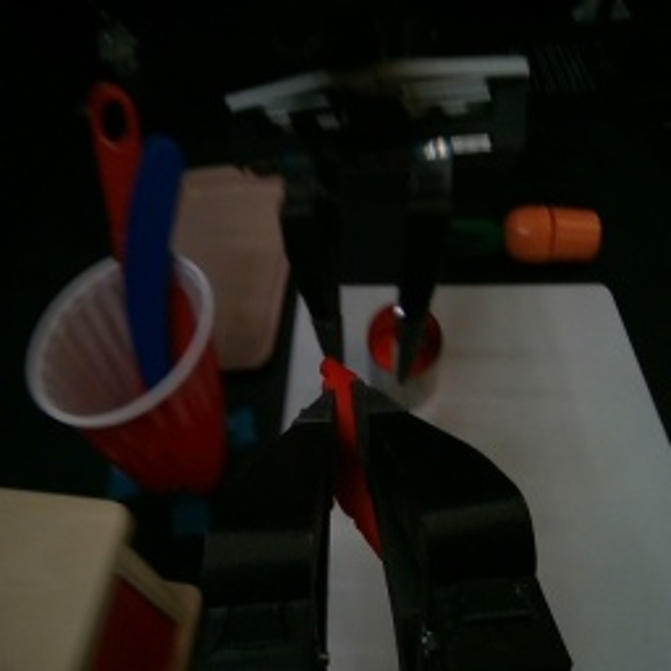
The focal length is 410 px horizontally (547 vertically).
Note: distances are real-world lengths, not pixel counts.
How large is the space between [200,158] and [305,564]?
22.08 inches

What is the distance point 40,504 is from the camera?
191 millimetres

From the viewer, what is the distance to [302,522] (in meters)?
0.073

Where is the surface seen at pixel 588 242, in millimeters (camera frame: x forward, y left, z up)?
(366, -228, 63)

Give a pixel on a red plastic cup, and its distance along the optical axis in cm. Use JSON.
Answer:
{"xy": [132, 381], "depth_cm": 26.9}

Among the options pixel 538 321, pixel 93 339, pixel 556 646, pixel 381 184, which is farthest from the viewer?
pixel 381 184

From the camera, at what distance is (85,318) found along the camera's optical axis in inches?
9.81

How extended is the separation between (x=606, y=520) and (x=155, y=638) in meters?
0.278

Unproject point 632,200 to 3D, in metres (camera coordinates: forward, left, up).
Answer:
(0.427, -0.314, 0.107)

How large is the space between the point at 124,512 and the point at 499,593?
0.175m

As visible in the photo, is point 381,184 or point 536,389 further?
point 381,184

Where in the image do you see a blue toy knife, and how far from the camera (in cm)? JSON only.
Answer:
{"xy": [155, 224], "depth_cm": 22.4}

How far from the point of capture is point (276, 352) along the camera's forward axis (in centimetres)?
36.6

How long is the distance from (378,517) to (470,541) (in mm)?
45

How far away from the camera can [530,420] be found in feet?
1.005

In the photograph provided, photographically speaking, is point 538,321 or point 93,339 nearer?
point 93,339

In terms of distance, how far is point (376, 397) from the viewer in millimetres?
128

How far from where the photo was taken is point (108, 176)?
8.88 inches

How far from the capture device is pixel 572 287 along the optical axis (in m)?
0.370
